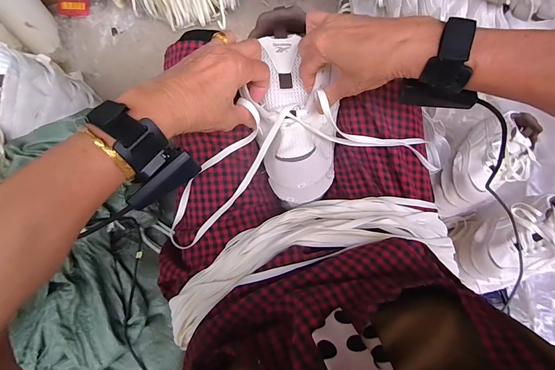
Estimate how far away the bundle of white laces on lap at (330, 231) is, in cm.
38.4
